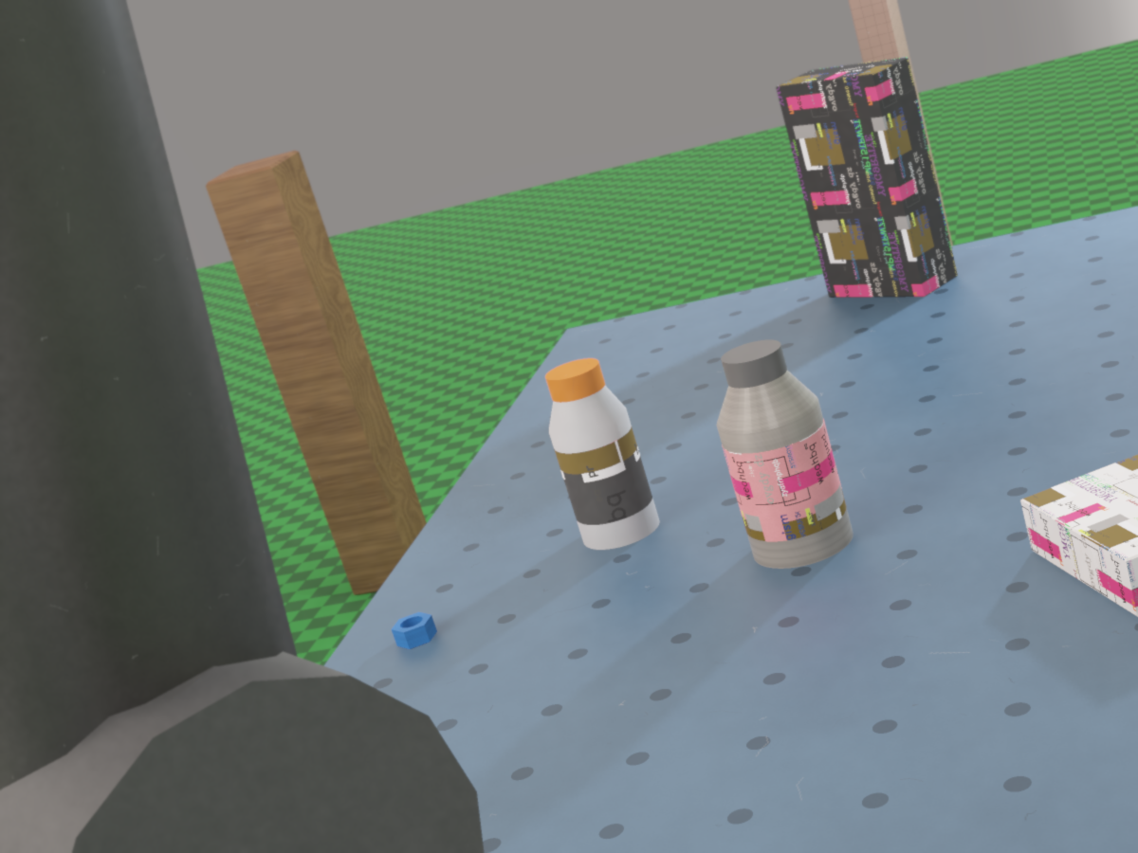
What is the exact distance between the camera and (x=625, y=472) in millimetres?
935

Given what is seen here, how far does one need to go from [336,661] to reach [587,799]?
244mm

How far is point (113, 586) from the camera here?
364mm

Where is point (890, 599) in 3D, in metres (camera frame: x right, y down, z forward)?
(0.147, 0.079, 0.794)

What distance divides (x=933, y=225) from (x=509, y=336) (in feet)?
9.116

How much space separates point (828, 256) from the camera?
1.255 meters

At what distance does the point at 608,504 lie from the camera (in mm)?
937

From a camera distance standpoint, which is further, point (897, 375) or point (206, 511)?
point (897, 375)

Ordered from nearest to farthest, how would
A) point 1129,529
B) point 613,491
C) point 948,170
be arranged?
point 1129,529, point 613,491, point 948,170

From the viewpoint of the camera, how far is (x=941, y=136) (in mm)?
4617

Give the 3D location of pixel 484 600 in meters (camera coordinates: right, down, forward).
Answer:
(-0.045, 0.093, 0.930)

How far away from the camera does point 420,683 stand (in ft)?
2.806

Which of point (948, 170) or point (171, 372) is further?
point (948, 170)

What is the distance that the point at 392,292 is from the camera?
15.667 feet

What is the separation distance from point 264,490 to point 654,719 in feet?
8.936

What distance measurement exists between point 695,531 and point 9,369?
61.6 cm

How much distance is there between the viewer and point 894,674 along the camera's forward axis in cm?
72.9
